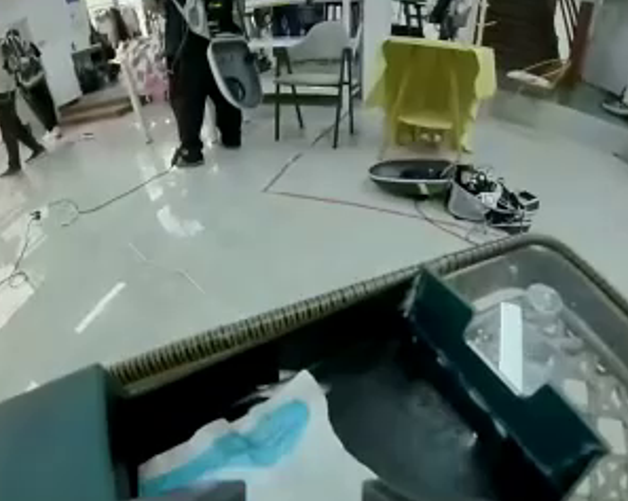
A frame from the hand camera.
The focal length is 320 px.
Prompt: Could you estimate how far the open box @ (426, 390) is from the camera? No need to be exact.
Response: approx. 0.2 m

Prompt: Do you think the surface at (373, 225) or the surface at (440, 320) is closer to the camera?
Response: the surface at (440, 320)

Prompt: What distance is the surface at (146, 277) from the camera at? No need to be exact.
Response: approx. 1.3 m

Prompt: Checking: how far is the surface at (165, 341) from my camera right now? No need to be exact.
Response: approx. 1.0 m

